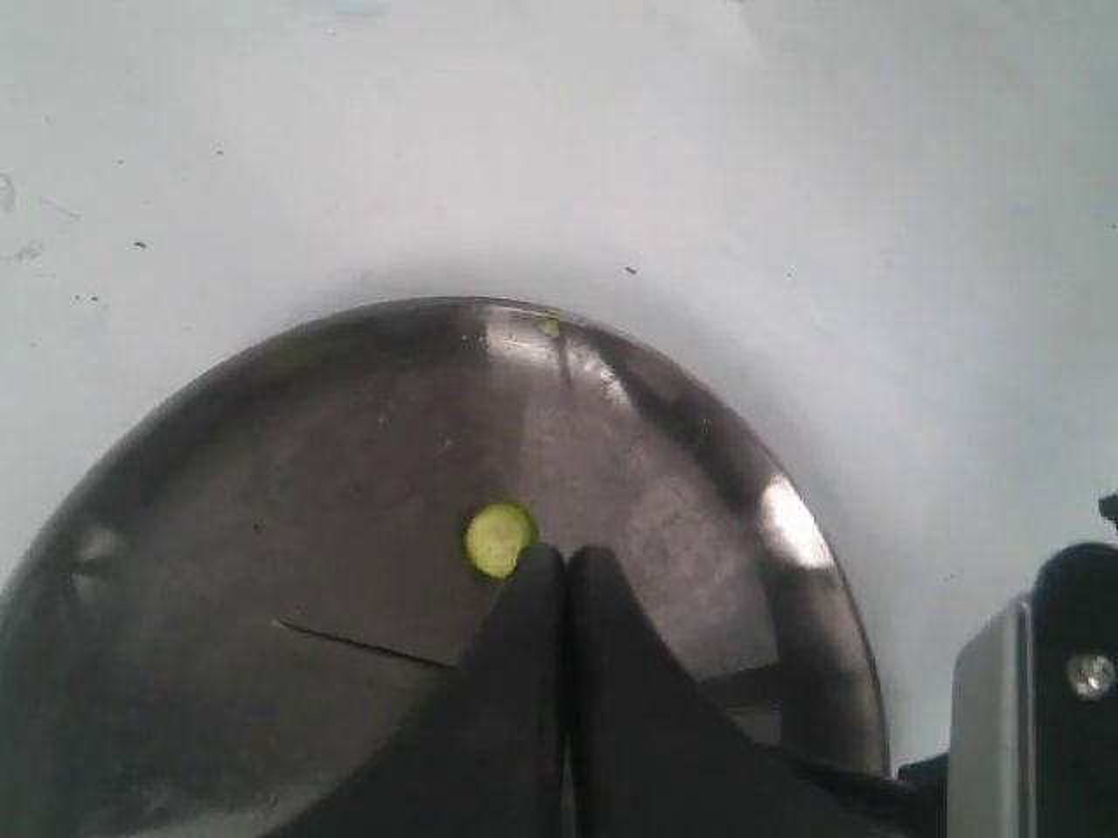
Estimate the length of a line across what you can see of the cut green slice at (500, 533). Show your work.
Actual size ≈ 2.4 cm
Edge pixels: (475, 570), (520, 505)
Size in the image = √((520 - 475)² + (570 - 505)²) = 79 px
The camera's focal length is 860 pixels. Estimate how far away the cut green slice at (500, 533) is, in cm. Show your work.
Distance from the camera = focal length · actual size / size in the image = 860 · 2.4 / 79 = 26.1 cm
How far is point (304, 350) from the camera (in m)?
0.256
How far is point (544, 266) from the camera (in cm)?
31.4
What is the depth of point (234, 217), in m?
0.270
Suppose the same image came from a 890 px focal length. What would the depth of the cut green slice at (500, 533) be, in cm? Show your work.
Distance from the camera = focal length · actual size / size in the image = 890 · 2.4 / 79 = 27.0 cm
